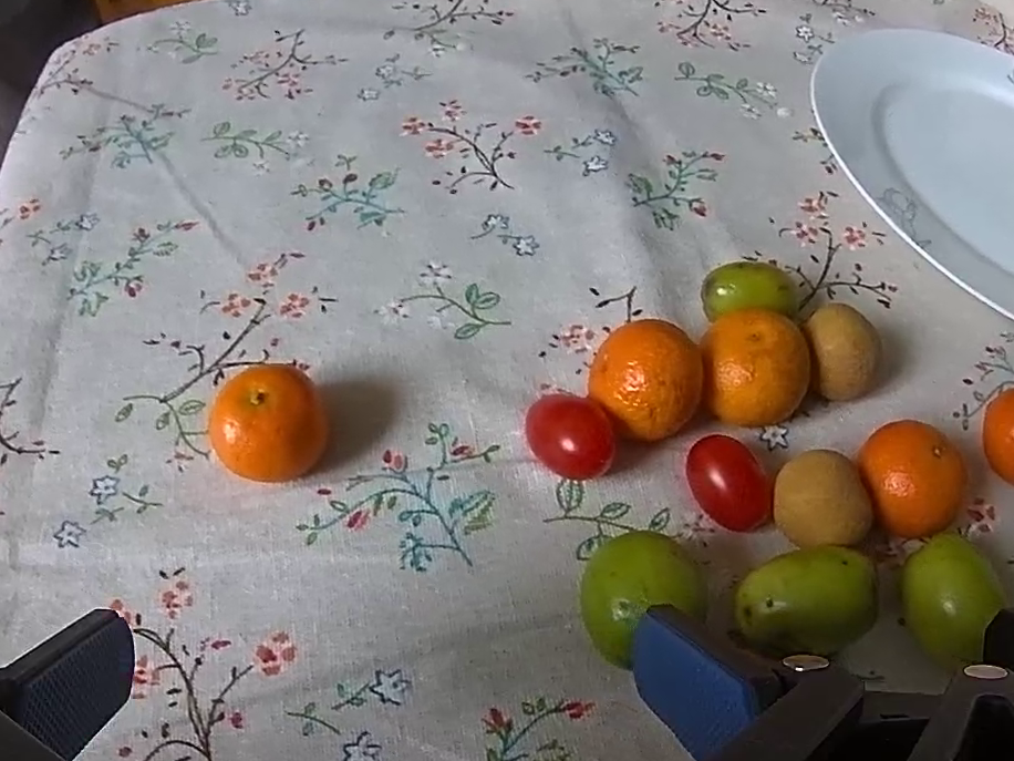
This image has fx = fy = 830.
> Of the two sideways gaps around the brown fruit at (x=818, y=491), is the gap to the left border the smaller one?
1: no 2: yes
1
> If this camera image were flipped horizontally once, which side of the orange at (x=647, y=376) would the brown fruit at (x=818, y=491) be on: right or left?
1: left 2: right
1
